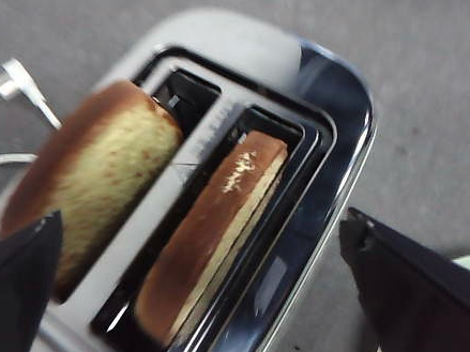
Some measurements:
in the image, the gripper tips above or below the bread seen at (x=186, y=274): above
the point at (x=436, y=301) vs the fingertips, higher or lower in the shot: lower
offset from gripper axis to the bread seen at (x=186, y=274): 0.3 inches left; 2.0 inches down
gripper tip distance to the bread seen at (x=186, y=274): 2.8 inches
